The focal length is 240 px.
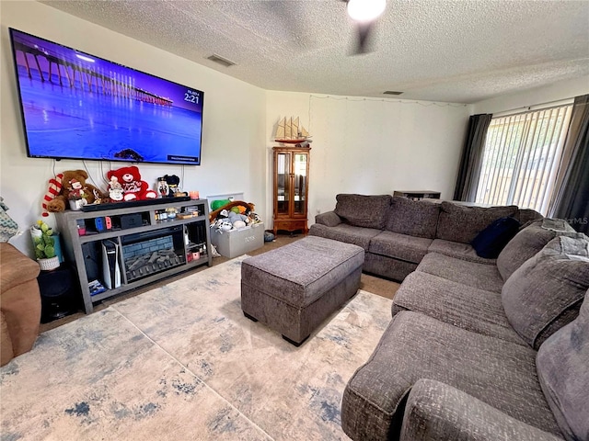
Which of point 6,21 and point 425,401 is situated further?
point 6,21

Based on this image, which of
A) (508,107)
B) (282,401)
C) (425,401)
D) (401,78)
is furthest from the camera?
(508,107)

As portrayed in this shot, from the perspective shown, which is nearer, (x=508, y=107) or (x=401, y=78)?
(x=401, y=78)

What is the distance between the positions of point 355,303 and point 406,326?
964mm

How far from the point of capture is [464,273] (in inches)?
73.2

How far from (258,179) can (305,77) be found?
65.1 inches

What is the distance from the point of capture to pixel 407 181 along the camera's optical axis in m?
4.64

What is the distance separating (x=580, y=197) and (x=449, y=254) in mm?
2159

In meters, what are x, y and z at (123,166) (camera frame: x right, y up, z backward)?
(-1.69, 0.53, -2.38)

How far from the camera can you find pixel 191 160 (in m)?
2.88

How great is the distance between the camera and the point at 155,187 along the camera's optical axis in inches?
105

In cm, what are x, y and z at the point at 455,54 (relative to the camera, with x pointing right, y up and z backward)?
(165, 170, -246)

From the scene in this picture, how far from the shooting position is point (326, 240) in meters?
2.38

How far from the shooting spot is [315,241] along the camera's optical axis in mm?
2326

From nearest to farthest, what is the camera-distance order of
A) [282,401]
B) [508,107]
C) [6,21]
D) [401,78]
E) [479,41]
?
1. [282,401]
2. [6,21]
3. [479,41]
4. [401,78]
5. [508,107]

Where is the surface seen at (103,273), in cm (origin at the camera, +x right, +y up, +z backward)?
(-167, -46, -210)

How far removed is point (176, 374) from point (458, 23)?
3224 millimetres

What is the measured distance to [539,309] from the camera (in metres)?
1.10

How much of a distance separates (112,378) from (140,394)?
0.23 meters

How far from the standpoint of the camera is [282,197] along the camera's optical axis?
409 cm

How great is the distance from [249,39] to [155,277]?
2.47 metres

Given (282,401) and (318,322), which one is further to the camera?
(318,322)

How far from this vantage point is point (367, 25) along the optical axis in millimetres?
1919
